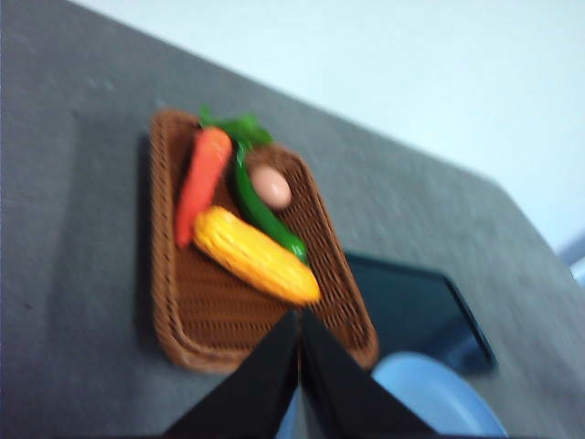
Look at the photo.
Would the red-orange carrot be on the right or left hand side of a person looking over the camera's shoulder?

left

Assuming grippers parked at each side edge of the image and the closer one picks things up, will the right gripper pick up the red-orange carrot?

no

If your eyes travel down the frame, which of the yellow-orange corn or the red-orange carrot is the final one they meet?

the yellow-orange corn

